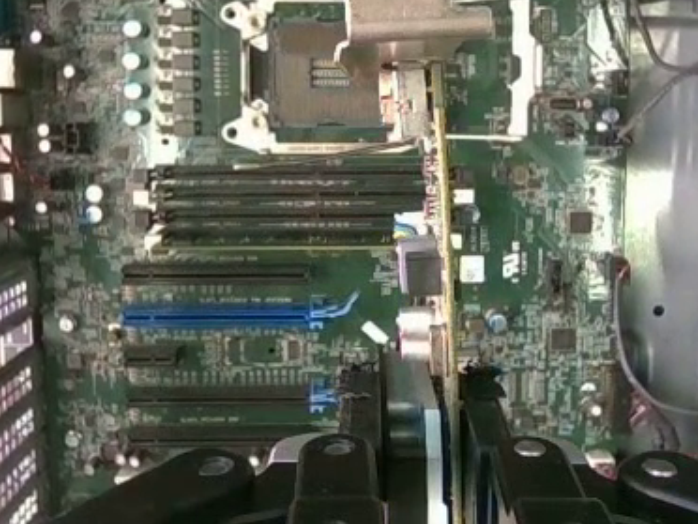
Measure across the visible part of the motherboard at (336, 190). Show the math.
Physical size ≈ 28.1 cm
Edges: (33, 192), (622, 190)
Size in pixels = √((622 - 33)² + (192 - 190)²) = 589 px
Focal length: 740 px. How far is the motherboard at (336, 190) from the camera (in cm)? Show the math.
Distance from the camera = focal length × physical size / size in pixels = 740 × 28.1 / 589 = 35.3 cm
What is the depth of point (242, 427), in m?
0.362
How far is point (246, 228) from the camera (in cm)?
35.3
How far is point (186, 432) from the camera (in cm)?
36.2
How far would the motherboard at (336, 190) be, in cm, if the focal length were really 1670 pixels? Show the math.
Distance from the camera = focal length × physical size / size in pixels = 1670 × 28.1 / 589 = 79.7 cm
